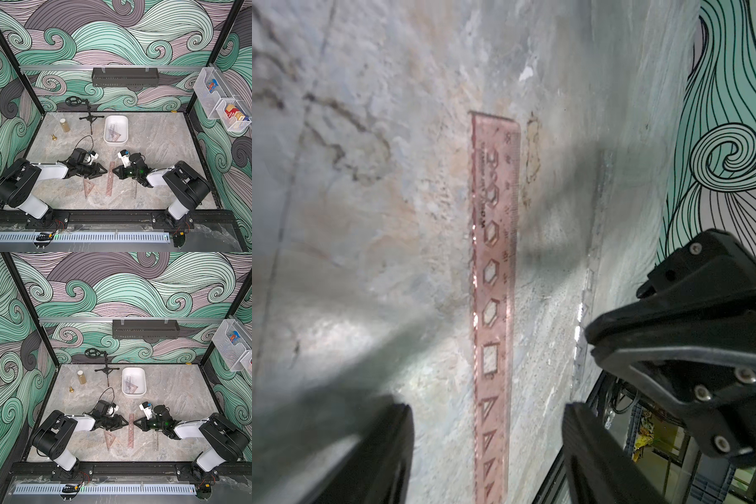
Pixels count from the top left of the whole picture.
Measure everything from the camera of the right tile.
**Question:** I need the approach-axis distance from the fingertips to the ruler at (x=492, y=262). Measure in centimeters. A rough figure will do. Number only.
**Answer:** 5

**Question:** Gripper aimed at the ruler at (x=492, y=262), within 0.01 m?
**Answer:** no

